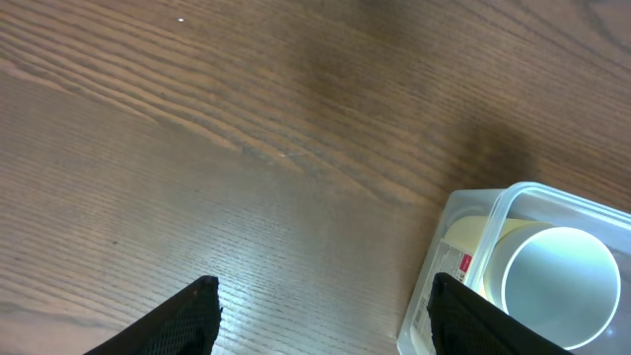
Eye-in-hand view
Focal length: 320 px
Input: Give me the range from the camera to the point at [319, 315].
Output: About 29.8 centimetres from the camera.
Input: Tell me the distance between the camera and the point at [472, 332].
Output: That's 7.2 centimetres.
Input: Along the viewing direction, how far away is the point at [305, 159]?
Output: Depth: 29.4 centimetres.
Input: Which of the point at [485, 234] or the point at [452, 205] is the shorter distance from the camera?
Output: The closer one is the point at [485, 234].
Input: Compute the depth of the point at [75, 197] in camera coordinates.
Output: Estimated at 28.0 centimetres.
Input: Straight-line distance, the point at [279, 54] to the point at [305, 159]?
Output: roughly 9.8 centimetres
